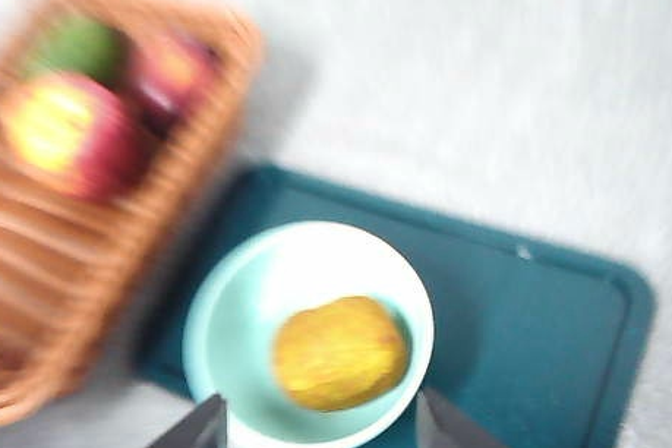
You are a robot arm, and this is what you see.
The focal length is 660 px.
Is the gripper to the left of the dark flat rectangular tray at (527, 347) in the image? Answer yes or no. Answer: yes
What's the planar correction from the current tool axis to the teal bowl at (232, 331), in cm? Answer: 4.8 left; 9.6 down
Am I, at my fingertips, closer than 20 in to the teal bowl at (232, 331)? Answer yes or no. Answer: yes
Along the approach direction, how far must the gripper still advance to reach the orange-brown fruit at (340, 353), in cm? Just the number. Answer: 18.5
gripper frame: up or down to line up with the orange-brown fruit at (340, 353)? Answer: down
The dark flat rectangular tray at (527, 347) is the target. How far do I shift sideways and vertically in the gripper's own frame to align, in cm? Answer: 11.2 right; 10.4 down
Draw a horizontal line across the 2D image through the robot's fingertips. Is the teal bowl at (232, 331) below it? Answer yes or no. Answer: no
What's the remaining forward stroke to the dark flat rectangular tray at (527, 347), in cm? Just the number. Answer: 21.1
